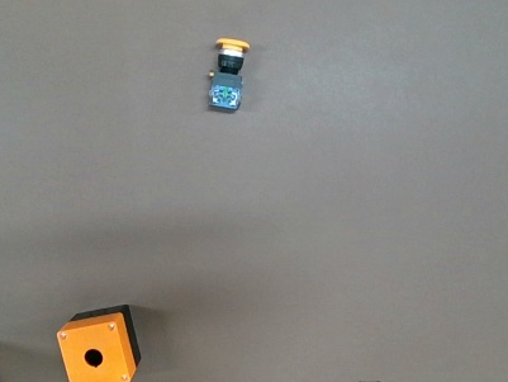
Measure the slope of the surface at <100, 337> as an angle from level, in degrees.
1
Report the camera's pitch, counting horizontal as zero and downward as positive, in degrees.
84
